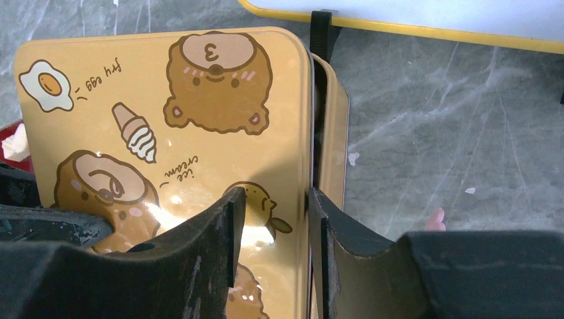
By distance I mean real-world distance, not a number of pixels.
- the point at (x=16, y=209) / the point at (x=489, y=36) distance: 28.4 centimetres
- camera depth of the point at (x=348, y=54): 21.4 centimetres
- the point at (x=361, y=45) depth: 21.1 centimetres
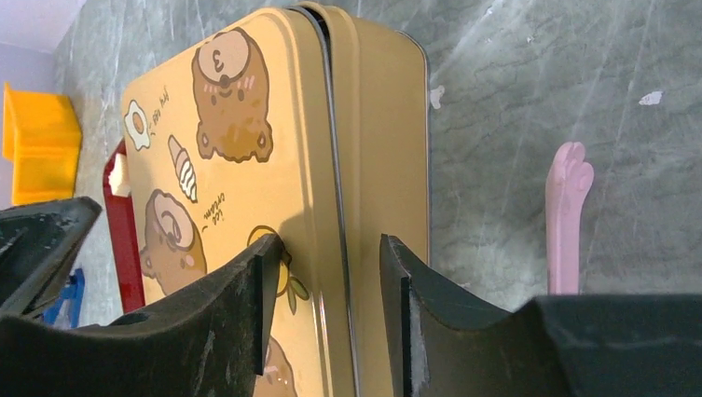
- the point at (x=30, y=151) / the point at (x=68, y=322) distance: 30.5 centimetres
- camera depth of the point at (x=302, y=130): 13.1 centimetres
- the point at (x=76, y=137) depth: 58.8 centimetres
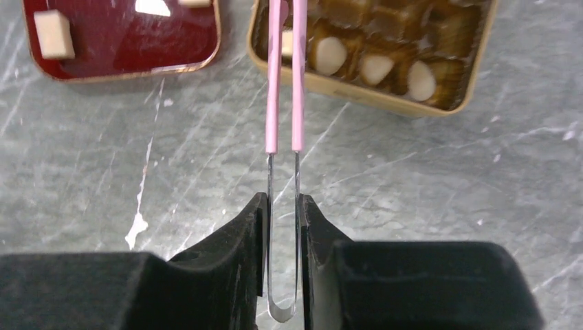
- the point at (x=449, y=72) / the point at (x=252, y=38) distance: 16.8 centimetres
- camera depth of the point at (x=560, y=51): 28.9 centimetres
- the point at (x=452, y=236) depth: 30.4 centimetres
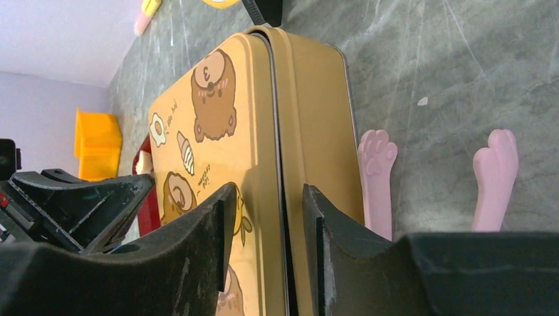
- the point at (x=65, y=186) / the point at (x=478, y=267) distance: 32.7 centimetres
- camera depth of the point at (x=349, y=154): 16.8 centimetres
- the point at (x=550, y=218) depth: 11.6 centimetres
